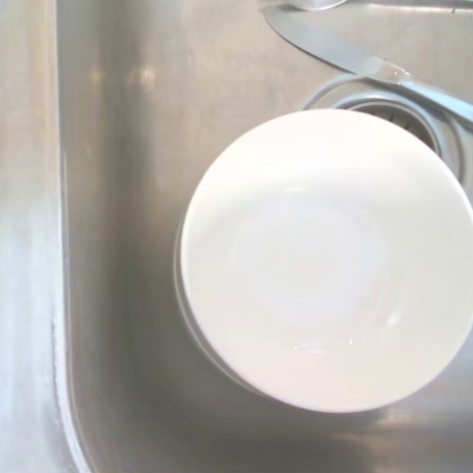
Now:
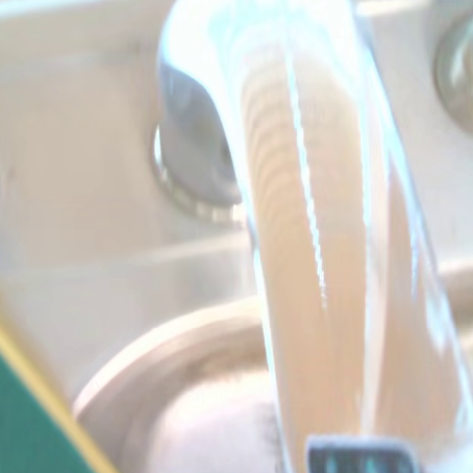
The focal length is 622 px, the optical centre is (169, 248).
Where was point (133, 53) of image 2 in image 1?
out of view
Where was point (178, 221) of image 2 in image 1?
out of view
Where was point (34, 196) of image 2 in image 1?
out of view
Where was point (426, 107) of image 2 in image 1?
out of view
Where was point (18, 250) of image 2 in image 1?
out of view
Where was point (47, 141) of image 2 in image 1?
out of view
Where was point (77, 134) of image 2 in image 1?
out of view
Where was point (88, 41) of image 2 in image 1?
out of view
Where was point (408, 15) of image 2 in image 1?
out of view
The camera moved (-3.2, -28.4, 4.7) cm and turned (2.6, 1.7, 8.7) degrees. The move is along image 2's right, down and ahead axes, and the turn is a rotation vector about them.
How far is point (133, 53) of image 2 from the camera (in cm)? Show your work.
In image 1: out of view, so can't triangulate
Depth by eye ≈ 21.9 cm
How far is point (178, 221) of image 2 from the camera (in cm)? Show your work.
In image 1: out of view, so can't triangulate
Depth by eye ≈ 21.3 cm
